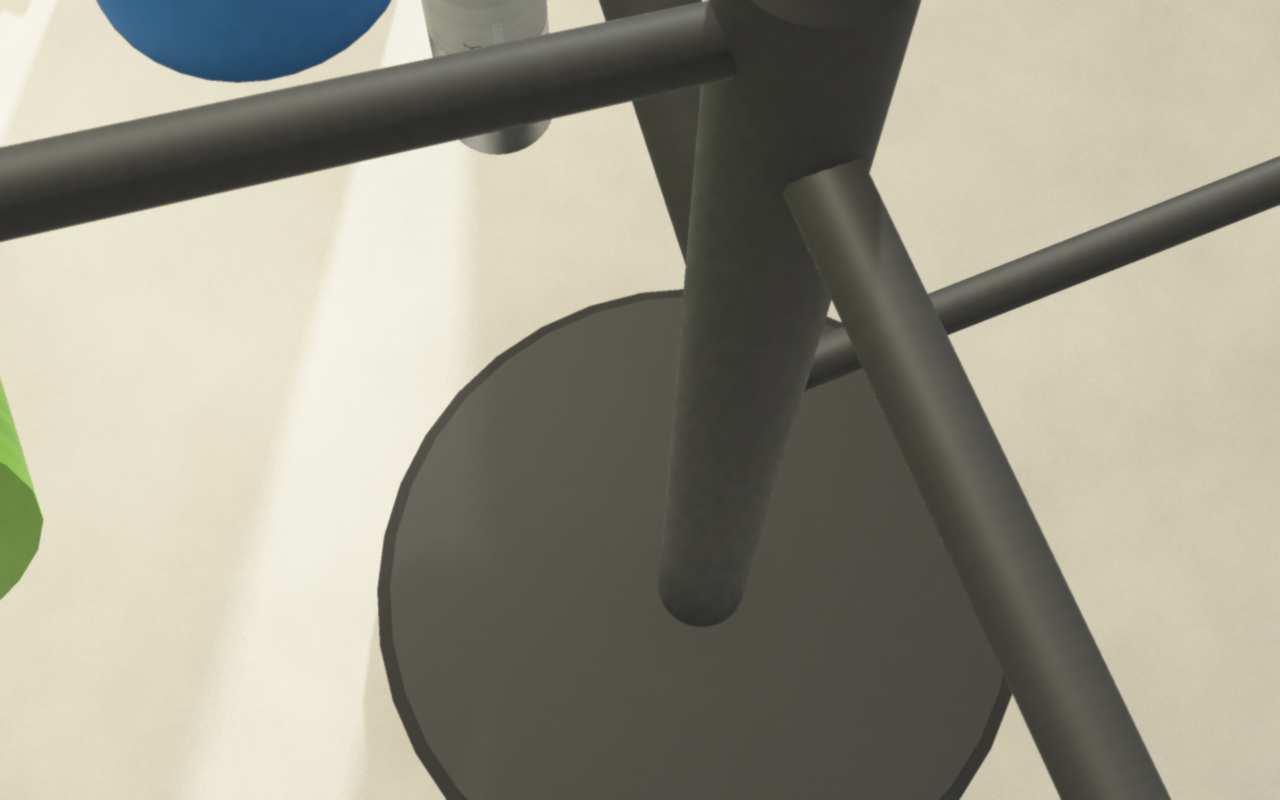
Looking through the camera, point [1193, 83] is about 0.407 m away.
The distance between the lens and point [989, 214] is 0.396 m.
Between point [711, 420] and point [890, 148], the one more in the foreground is point [711, 420].
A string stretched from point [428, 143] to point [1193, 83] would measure 0.309 m.
